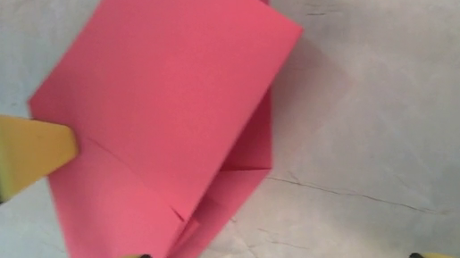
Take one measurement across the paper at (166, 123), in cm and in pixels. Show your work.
Physical size ≈ 11.9 cm
Endpoints: (63, 57), (258, 182)
Apparent size = sqrt((258 - 63)^2 + (182 - 57)^2) = 232 px
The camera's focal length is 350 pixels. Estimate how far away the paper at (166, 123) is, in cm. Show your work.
Distance = focal length * physical size / apparent size = 350 * 11.9 / 232 = 18.0 cm
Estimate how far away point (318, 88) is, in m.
0.161
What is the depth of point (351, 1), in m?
0.159
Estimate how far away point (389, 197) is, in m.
0.141
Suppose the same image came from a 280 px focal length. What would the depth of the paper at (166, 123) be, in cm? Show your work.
Distance = focal length * physical size / apparent size = 280 * 11.9 / 232 = 14.4 cm
